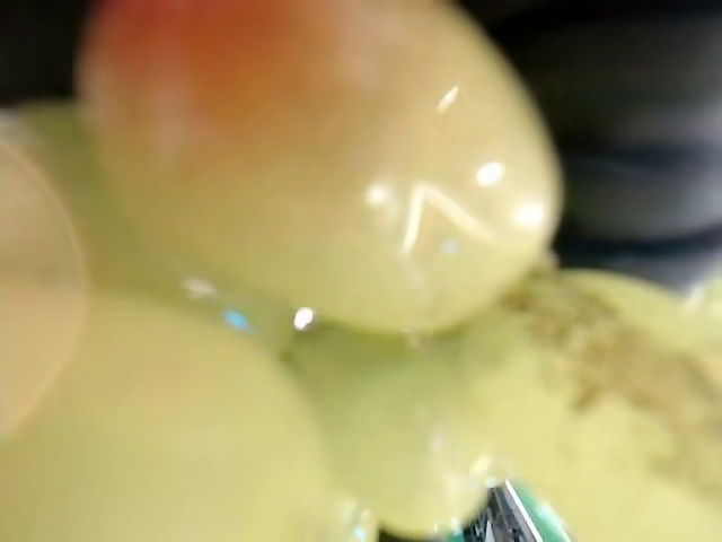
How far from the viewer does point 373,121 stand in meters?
0.092

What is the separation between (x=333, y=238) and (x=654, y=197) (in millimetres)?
106

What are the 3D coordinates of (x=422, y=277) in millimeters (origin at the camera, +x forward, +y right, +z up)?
(107, 16, 4)

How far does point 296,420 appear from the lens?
0.118 metres

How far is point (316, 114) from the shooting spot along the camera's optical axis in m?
0.090

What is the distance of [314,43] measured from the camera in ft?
0.281

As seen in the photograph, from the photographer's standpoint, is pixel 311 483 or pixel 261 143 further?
pixel 311 483

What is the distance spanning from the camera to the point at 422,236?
0.102m

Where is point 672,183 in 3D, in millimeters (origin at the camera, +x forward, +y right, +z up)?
(113, 97, 35)

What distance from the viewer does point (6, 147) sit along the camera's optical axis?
94mm

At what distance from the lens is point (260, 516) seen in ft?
0.344

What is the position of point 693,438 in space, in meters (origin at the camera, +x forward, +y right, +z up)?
(0.121, 0.111, -0.050)

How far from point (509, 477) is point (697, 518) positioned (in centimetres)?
12.1

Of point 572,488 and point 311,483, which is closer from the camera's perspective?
point 572,488

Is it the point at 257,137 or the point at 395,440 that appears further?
the point at 395,440

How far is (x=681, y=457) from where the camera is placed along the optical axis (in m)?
0.092

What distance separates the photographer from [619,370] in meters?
0.103

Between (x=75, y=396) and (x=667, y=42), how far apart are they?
18.5 cm

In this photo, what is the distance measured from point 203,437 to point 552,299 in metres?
0.119

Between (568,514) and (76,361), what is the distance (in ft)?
0.448

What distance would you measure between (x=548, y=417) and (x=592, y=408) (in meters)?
0.012
